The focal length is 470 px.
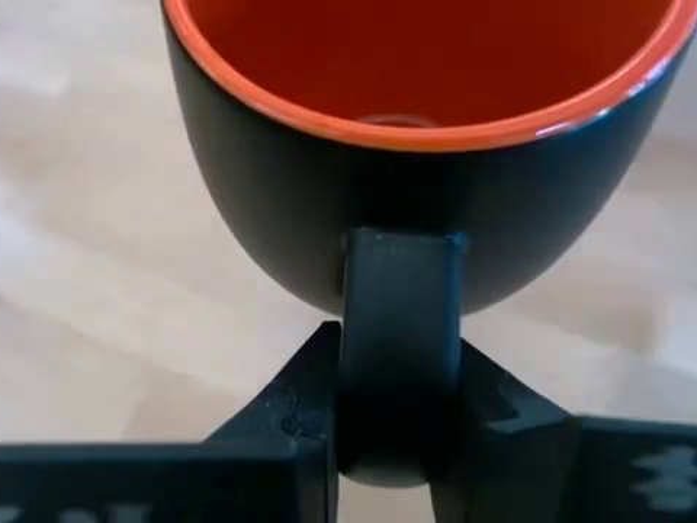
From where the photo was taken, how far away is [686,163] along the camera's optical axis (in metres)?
0.28

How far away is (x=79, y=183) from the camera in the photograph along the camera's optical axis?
30.3cm

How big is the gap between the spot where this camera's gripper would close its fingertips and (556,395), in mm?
175

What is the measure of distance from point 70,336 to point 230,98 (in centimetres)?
25.2

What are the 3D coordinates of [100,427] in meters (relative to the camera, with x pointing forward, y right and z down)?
(0.249, -0.134, 0.090)

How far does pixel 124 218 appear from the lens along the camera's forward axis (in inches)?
11.51

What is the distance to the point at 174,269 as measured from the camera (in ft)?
0.91

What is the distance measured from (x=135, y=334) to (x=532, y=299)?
0.732 ft

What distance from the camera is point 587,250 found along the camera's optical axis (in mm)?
270

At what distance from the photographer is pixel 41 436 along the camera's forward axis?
24.9 centimetres

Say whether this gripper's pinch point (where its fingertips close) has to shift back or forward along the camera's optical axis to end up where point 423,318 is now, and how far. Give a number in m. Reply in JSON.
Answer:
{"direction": "back", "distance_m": 0.036}

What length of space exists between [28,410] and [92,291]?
0.07 meters

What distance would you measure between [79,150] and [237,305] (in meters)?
0.16

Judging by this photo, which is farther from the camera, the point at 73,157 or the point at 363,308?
the point at 73,157

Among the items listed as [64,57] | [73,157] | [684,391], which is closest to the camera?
[684,391]

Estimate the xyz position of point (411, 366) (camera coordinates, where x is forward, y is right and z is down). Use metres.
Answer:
(0.072, 0.009, 0.016)

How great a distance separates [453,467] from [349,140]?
5.2cm

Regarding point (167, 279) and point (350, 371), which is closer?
point (350, 371)

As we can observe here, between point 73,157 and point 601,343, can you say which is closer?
point 601,343

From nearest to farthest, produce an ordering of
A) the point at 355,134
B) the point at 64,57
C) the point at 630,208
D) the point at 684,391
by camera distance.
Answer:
the point at 355,134
the point at 684,391
the point at 630,208
the point at 64,57

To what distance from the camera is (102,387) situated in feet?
0.84

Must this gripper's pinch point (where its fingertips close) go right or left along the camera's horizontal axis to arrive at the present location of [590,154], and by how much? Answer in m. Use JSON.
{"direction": "right", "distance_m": 0.033}

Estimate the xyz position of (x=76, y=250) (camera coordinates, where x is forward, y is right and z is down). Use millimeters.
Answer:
(286, -170, -7)

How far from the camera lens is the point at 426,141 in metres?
0.07

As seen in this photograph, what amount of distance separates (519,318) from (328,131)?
0.22 metres

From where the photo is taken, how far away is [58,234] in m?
0.29

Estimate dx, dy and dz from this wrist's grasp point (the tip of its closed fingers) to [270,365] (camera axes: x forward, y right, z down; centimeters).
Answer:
(14.7, -4.8, 3.8)
